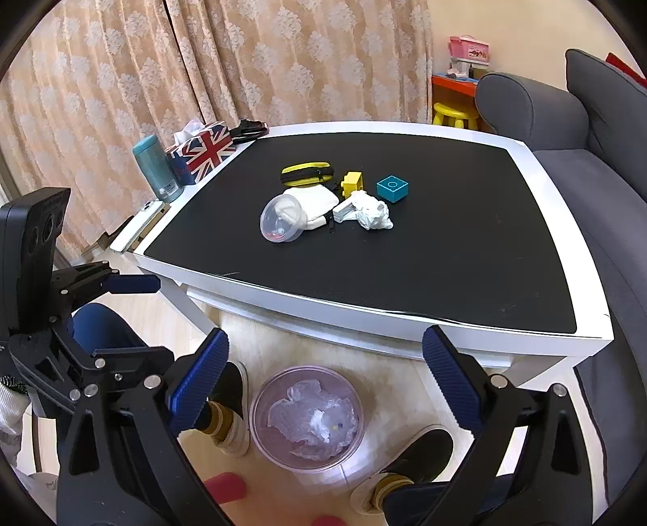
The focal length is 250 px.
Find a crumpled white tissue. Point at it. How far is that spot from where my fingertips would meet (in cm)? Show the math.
Where the fingertips would meet: at (325, 330), depth ≈ 12.9 cm
Crumpled white tissue: at (374, 213), depth ≈ 27.0 cm
Forward = object depth − fingertip depth = 27.0 − 12.9 = 14.1 cm
Right of the fingertips ≈ 5.6 cm
Down from the fingertips ≈ -9.1 cm
Total distance = √(forward² + right² + down²) = √(14.1² + 5.6² + (-9.1)²) = 17.7 cm
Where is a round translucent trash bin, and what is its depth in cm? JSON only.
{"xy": [253, 417], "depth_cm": 38.6}
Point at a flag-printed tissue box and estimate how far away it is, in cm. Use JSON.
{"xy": [204, 152], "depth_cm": 49.8}
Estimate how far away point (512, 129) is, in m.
0.46
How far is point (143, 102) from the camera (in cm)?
78.8
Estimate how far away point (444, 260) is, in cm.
25.1
